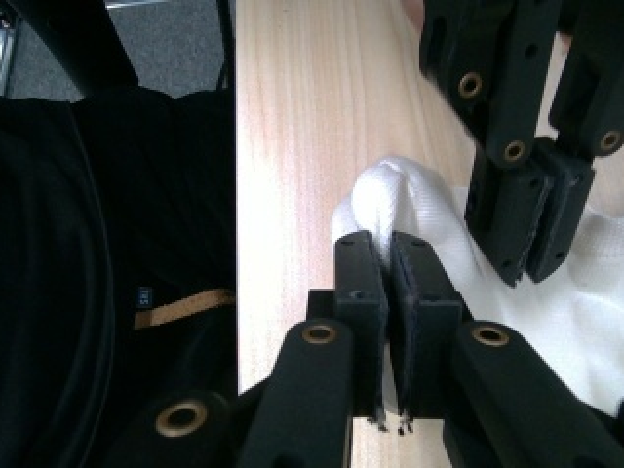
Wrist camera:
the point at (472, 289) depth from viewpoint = 12.1 cm
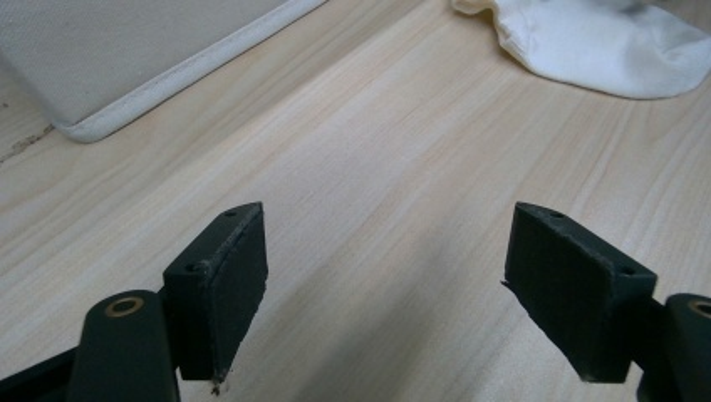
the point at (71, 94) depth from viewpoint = 13.1 cm
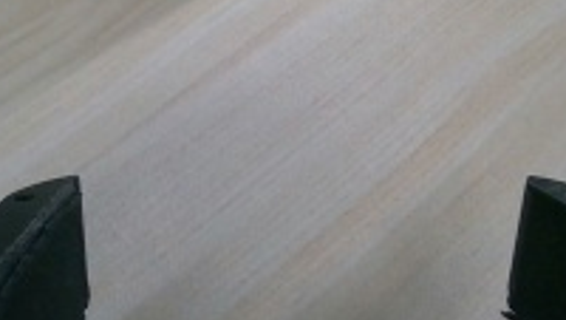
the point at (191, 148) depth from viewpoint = 14.2 cm
